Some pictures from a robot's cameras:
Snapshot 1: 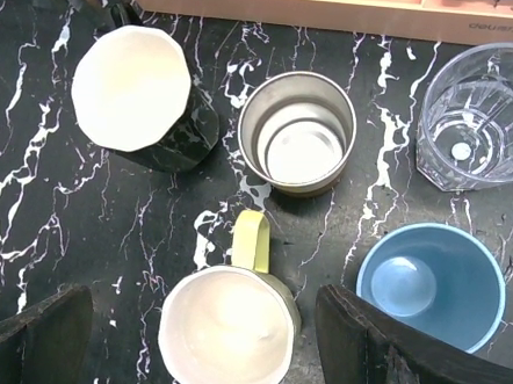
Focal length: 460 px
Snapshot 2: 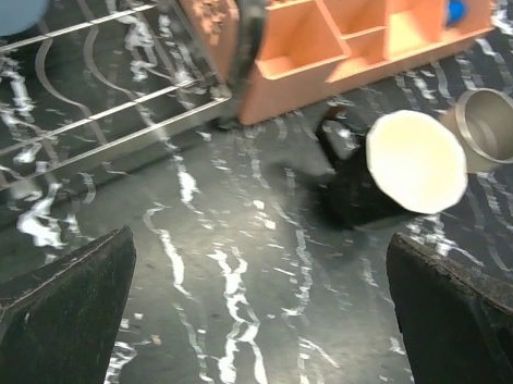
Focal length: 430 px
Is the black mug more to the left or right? right
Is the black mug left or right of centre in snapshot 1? left
